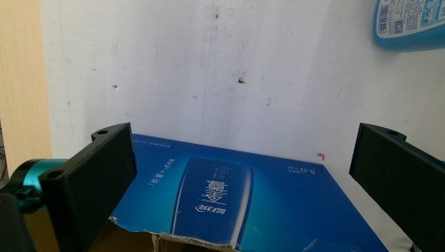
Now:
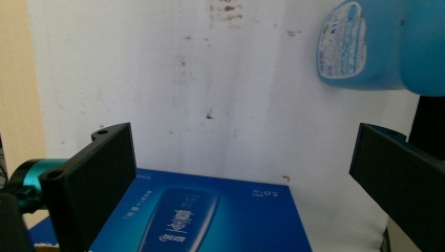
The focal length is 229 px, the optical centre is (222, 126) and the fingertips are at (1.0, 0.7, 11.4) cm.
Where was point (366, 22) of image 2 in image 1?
out of view
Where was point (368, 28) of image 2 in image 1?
out of view
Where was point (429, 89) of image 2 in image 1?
out of view
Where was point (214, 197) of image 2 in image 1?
[247, 170]
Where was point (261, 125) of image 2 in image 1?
[300, 94]
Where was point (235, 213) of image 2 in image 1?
[275, 188]
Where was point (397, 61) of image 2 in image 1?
out of view
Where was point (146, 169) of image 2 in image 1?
[164, 138]
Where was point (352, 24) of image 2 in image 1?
out of view
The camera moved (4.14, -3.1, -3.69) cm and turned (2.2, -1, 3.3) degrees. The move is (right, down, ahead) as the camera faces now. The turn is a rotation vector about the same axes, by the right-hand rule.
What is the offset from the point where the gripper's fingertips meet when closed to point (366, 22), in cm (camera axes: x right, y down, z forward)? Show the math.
In image 1: out of view, so can't triangulate
Depth ~ 17.4 cm
Right of the camera ~ 11.1 cm
Down from the camera ~ -8.0 cm
From the fingertips = (right, down, depth) - fingertips = (11.1, -8.0, 17.4) - (1.0, 0.7, 11.4) = (10.1, -8.7, 6.0) cm
Between the fingers? no
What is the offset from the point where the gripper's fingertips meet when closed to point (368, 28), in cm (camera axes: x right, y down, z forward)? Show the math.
In image 1: out of view, so can't triangulate
Depth ~ 17.2 cm
Right of the camera = (x - centre x) * depth / focal length = (368 - 222) * 17.2 / 229 = 11.0 cm
Down from the camera = (y - centre y) * depth / focal length = (28 - 126) * 17.2 / 229 = -7.4 cm
From the fingertips = (right, down, depth) - fingertips = (11.0, -7.4, 17.2) - (1.0, 0.7, 11.4) = (10.0, -8.1, 5.8) cm
Between the fingers? no
